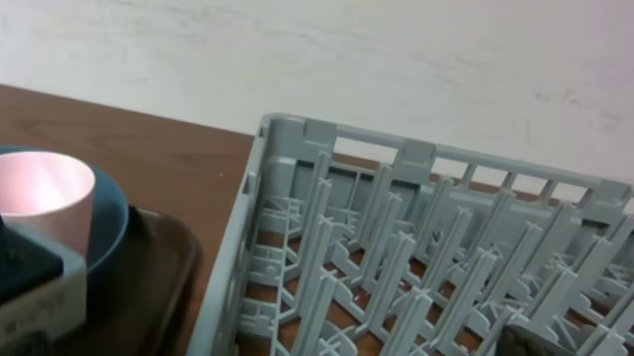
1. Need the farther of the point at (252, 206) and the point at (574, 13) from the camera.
point at (574, 13)
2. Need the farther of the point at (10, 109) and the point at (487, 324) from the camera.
point at (10, 109)
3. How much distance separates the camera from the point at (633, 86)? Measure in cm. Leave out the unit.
58.5
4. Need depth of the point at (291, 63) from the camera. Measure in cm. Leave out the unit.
56.7
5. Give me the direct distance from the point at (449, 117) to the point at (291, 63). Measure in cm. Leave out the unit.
21.2
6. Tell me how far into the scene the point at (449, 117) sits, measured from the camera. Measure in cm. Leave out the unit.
60.0
